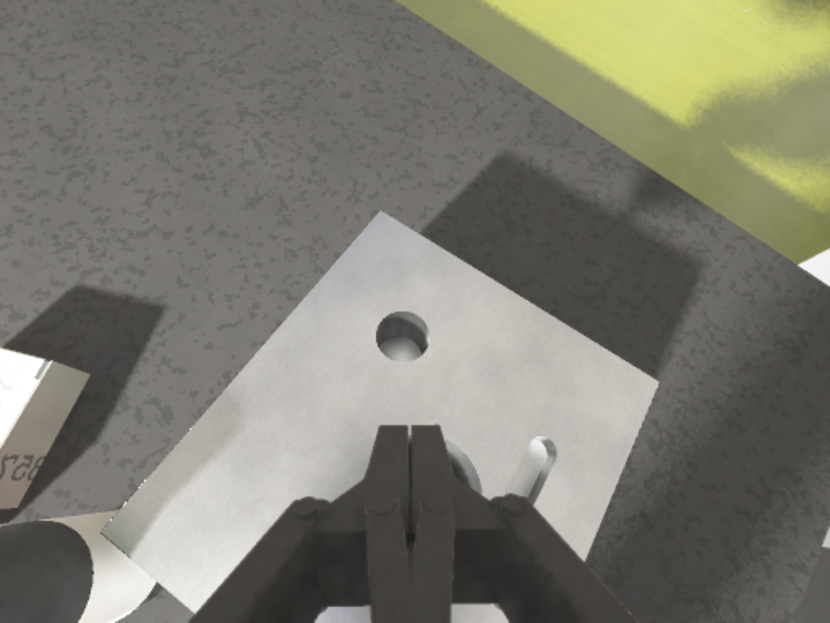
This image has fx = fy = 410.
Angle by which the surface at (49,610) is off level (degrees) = 66
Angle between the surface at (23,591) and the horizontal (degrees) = 65
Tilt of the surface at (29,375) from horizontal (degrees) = 1
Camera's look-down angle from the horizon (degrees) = 68
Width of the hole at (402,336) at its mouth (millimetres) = 25
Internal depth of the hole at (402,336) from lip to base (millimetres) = 37
